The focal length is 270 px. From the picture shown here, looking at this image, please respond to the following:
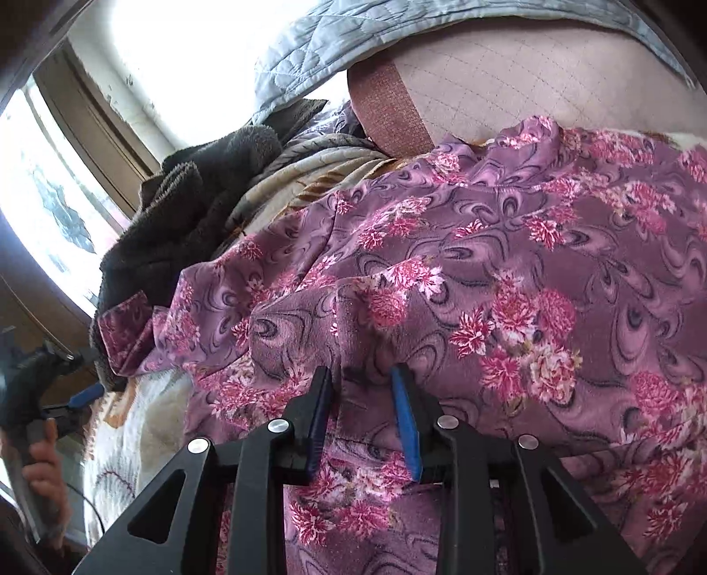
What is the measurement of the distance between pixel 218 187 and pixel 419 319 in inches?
15.98

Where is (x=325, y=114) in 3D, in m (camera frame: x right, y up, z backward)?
(-0.054, 0.329, -0.393)

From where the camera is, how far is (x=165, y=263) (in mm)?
318

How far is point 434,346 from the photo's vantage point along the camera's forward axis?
11.6 cm

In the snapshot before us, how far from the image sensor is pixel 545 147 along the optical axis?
0.441 feet

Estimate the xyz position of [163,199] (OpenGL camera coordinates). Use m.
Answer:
(-0.287, 0.152, -0.307)

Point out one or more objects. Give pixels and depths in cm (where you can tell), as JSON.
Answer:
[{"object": "pale blue quilt", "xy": [309, 49]}, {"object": "floral purple garment", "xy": [508, 274], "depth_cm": 11.7}, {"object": "dark brown fleece garment", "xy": [177, 212], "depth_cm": 32.6}]

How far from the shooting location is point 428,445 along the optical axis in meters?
0.07

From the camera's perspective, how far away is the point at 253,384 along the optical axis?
144 mm

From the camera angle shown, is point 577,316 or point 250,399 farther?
point 250,399

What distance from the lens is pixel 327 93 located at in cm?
40.8

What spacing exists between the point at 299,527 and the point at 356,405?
64mm

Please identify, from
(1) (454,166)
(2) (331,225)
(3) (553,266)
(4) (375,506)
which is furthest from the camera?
(2) (331,225)

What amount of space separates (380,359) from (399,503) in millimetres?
64

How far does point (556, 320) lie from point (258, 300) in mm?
192

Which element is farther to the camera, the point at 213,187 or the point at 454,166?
the point at 213,187

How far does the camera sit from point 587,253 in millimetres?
98

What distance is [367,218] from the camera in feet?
0.70
